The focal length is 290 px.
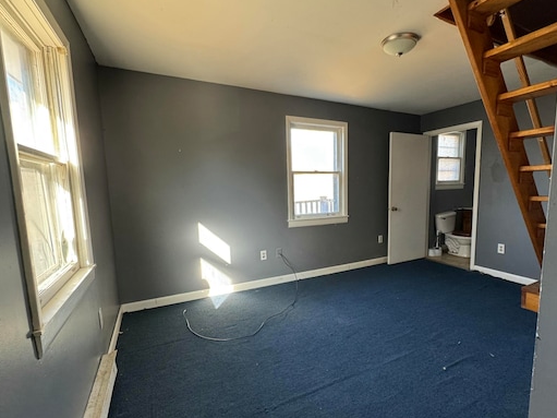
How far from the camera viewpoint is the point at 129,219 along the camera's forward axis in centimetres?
296

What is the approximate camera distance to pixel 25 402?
89 centimetres

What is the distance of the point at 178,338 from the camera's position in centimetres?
239

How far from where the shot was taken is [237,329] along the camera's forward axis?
8.19 feet

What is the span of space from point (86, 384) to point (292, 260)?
2.44m

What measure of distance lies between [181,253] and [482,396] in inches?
110

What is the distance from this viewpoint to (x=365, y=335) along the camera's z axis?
225 centimetres

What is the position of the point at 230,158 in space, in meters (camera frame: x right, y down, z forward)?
(-0.51, -0.55, 3.29)

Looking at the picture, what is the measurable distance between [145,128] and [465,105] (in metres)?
3.95

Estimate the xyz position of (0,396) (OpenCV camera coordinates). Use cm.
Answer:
(-69, 47, 77)

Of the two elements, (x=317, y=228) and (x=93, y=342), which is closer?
(x=93, y=342)

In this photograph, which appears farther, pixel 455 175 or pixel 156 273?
pixel 455 175

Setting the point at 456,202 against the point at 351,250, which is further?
the point at 456,202

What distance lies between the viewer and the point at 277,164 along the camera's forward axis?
3503 millimetres

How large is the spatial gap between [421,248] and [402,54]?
3.15 metres

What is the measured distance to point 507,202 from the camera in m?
3.32

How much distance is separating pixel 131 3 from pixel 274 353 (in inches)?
96.3

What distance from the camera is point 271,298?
10.3 ft

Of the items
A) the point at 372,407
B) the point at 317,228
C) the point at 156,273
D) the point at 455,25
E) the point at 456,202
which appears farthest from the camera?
the point at 456,202

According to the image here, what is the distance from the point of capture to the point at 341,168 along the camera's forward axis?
389cm

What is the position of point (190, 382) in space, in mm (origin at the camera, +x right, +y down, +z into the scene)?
(-551, 1107, 1854)

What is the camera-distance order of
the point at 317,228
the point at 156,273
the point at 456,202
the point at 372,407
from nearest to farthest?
the point at 372,407 → the point at 156,273 → the point at 317,228 → the point at 456,202

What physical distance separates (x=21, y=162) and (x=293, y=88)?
262cm
